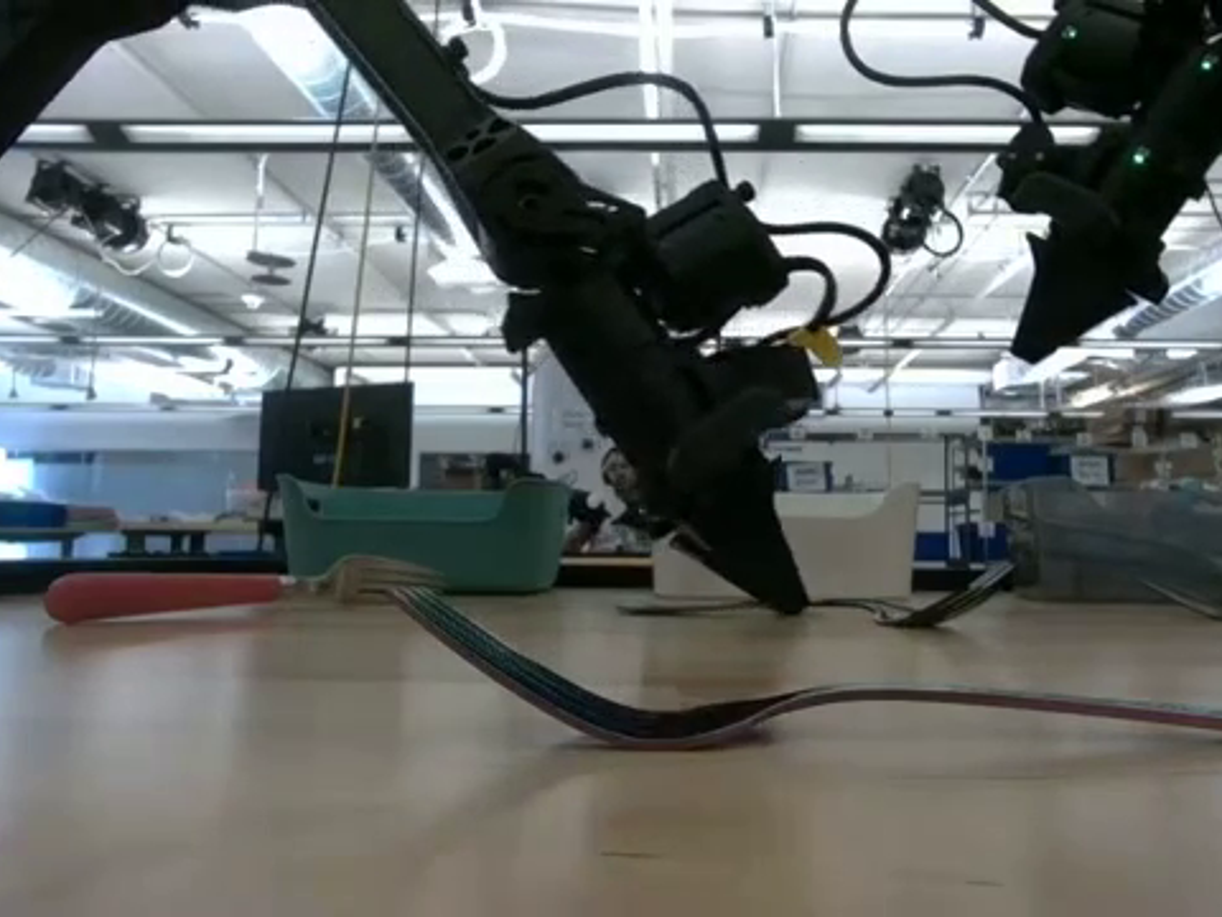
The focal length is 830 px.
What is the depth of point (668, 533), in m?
0.52
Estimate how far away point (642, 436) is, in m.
0.42
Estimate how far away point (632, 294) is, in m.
0.45
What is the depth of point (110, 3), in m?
0.42
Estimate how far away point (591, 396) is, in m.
0.44
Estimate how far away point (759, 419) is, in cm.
35.4
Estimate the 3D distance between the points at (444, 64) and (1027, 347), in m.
0.39
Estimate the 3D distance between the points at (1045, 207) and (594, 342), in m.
0.27
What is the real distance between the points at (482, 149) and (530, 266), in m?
0.06
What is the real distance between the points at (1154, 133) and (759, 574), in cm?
36.1
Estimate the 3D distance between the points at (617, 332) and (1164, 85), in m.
0.37
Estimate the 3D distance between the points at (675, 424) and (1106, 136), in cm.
36.6
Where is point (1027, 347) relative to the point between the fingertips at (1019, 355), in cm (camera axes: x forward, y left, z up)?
-1.9, 0.3, 0.3
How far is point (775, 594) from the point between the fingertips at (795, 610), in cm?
2.3
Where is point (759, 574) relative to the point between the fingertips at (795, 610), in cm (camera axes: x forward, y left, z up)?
-1.7, 2.0, 2.1
